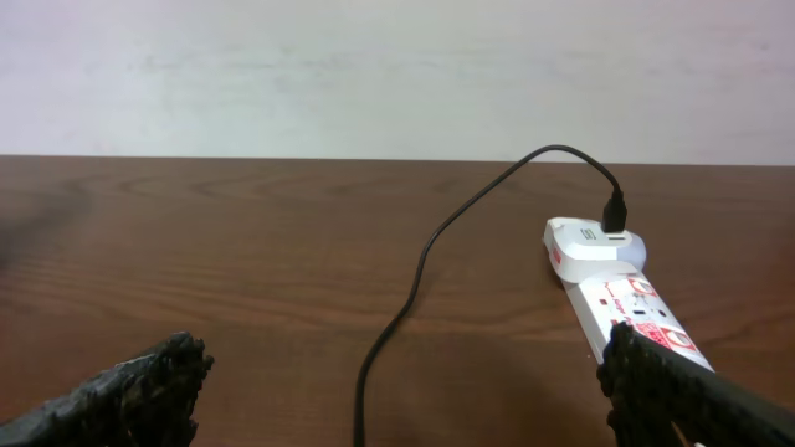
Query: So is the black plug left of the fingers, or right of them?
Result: Right, no doubt.
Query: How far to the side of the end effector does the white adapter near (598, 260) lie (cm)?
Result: Maybe 16.1 centimeters to the right.
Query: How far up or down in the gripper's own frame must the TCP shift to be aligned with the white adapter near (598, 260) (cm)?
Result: Shift 8.9 centimeters down.
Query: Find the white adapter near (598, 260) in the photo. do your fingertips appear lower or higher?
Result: The fingertips are lower in the photo.
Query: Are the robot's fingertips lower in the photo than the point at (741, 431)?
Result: No.
